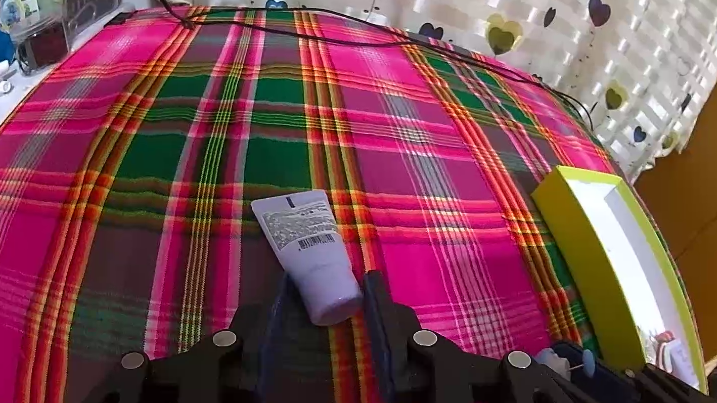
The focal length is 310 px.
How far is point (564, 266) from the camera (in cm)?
17.0
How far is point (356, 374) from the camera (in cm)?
11.0
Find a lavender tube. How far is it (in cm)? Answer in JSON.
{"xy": [307, 247], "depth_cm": 13.0}
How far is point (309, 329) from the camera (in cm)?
12.0
